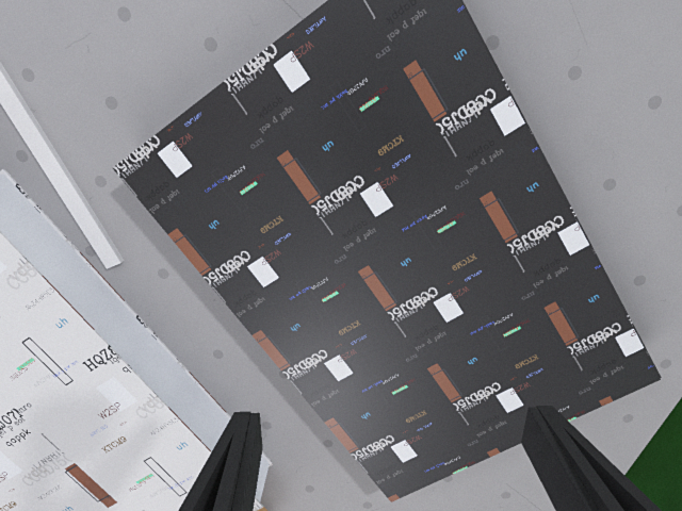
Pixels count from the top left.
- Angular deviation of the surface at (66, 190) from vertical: 89°
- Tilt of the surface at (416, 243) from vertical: 90°
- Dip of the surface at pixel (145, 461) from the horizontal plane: 0°
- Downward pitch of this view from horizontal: 69°
